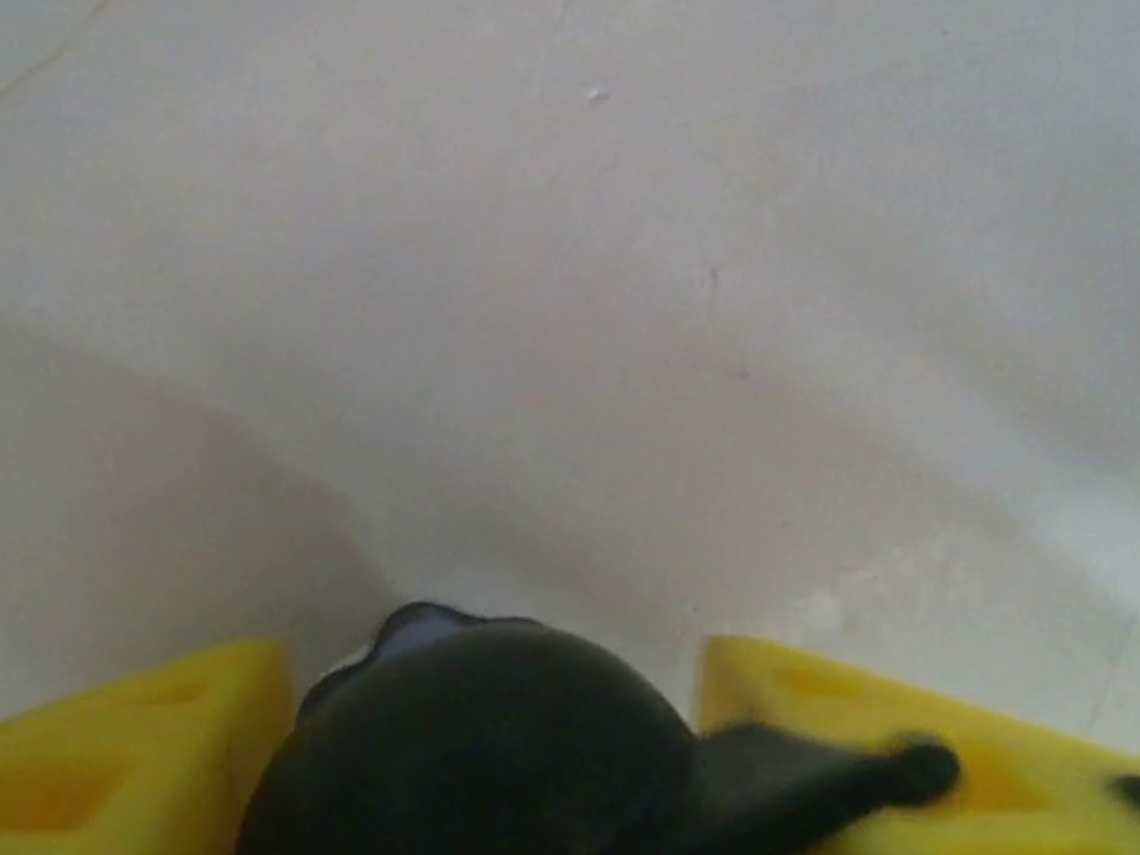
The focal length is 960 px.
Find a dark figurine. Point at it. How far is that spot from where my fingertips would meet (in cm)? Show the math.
Where the fingertips would meet: at (491, 686), depth: about 9.4 cm
Dark figurine: at (463, 734), depth: about 6.8 cm
Forward = object depth - fingertip depth = 6.8 - 9.4 = -2.6 cm
Right of the fingertips: about -0.2 cm
Down from the fingertips: about -0.6 cm
Distance = sqrt(forward^2 + right^2 + down^2) = sqrt((-2.6)^2 + (-0.2)^2 + (-0.6)^2) = 2.7 cm
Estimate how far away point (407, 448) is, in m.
0.106
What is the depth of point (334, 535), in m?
0.105
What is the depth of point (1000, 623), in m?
0.118
